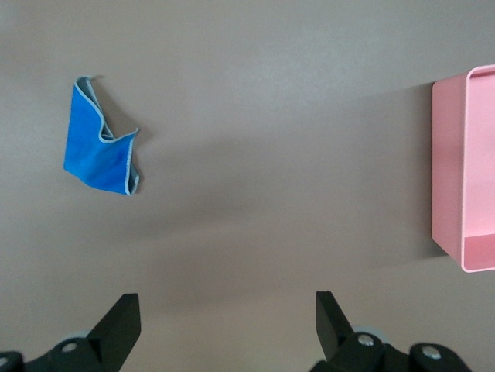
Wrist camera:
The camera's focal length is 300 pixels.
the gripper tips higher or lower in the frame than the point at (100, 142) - lower
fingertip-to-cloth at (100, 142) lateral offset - left 243mm
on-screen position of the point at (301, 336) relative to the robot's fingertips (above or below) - below
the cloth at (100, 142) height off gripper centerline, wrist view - up 96mm
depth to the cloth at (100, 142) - 513mm
